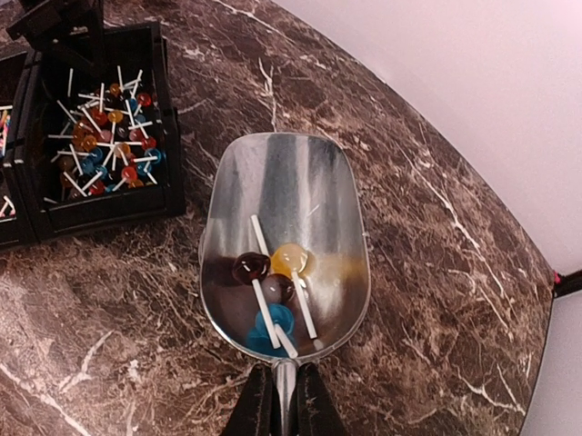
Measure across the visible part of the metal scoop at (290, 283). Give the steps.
Physical span ≈ 5.6 cm
Edge pixels: (201, 287), (369, 280)
Span in the image = √((369 − 201)² + (287 − 280)²) = 168 px
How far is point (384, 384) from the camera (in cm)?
26.5
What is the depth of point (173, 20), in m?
0.393
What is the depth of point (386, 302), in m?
0.304
